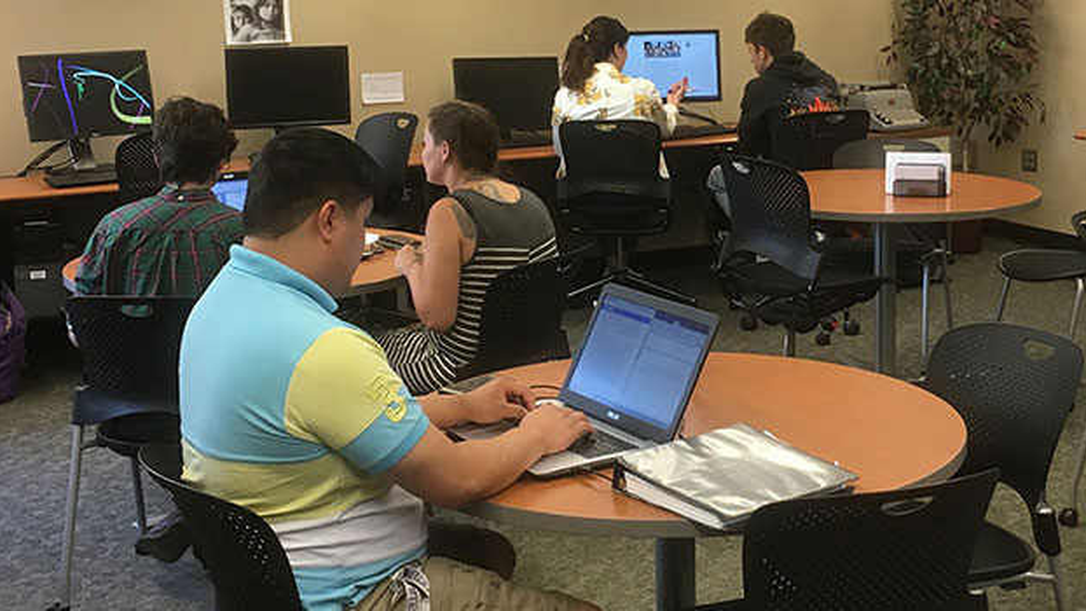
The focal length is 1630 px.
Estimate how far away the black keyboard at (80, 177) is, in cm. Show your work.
Opposite edges: (42, 179), (116, 176)
Physical span ≈ 27.0 cm
Apparent span = √((116 − 42)² + (179 − 176)²) = 74 px
Depth = focal length × physical span ÷ apparent span = 1630 × 27.0 ÷ 74 = 594.7 cm
